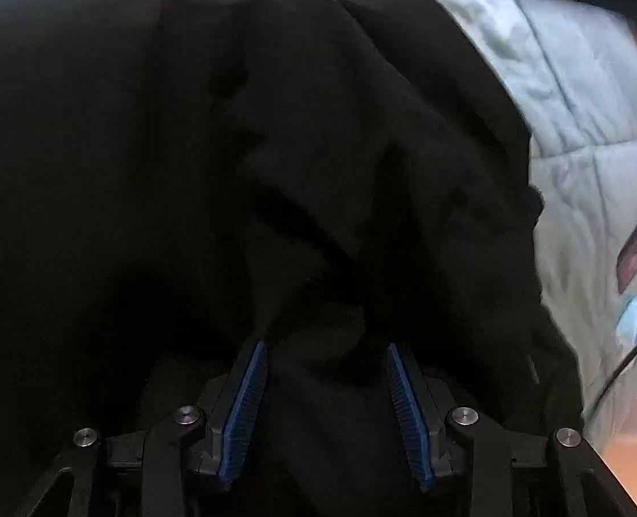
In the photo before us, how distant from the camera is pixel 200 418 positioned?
0.075m

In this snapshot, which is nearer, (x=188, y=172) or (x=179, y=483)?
(x=179, y=483)

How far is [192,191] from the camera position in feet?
0.389

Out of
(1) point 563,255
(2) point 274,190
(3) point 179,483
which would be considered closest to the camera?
(3) point 179,483

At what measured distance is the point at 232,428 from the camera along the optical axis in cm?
7.5

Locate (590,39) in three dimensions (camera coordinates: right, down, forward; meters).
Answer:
(0.452, -0.368, 0.369)

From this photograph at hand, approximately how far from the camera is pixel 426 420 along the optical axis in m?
0.076

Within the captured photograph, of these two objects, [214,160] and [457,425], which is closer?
[457,425]

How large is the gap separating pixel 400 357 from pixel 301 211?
2.27 inches

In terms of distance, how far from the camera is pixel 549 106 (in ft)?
1.246

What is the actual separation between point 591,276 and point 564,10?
17.52 inches

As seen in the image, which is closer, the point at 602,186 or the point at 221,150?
the point at 221,150

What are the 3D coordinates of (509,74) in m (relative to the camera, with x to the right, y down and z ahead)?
(0.249, -0.243, 0.368)

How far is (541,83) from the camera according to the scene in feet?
1.240

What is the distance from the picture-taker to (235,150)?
12.0 centimetres

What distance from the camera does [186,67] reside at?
11.7 cm

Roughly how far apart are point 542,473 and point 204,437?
3.21 inches

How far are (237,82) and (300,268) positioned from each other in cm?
7.5

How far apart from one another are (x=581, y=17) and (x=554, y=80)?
0.190 m

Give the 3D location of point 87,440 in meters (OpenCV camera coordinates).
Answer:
(-0.056, 0.044, 0.063)

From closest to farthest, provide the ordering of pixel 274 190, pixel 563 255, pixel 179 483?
pixel 179 483, pixel 274 190, pixel 563 255

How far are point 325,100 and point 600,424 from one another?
59.6 cm

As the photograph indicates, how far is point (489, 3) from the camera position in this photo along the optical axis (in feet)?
1.219
